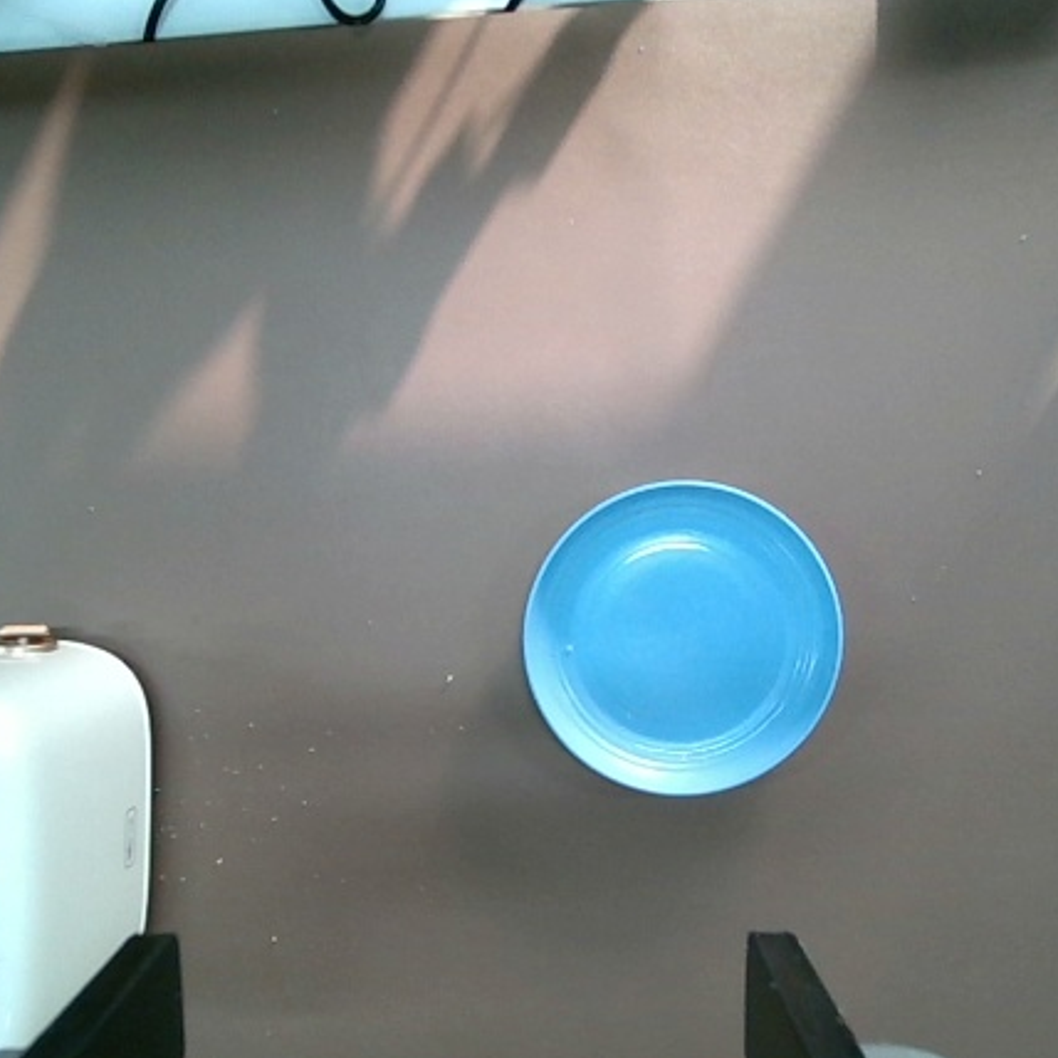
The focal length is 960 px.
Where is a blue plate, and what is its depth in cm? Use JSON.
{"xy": [685, 616], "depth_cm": 61.5}
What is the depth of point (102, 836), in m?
0.559
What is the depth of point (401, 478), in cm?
61.9
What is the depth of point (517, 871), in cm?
63.8
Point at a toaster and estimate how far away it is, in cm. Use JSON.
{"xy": [1, 765], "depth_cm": 47.3}
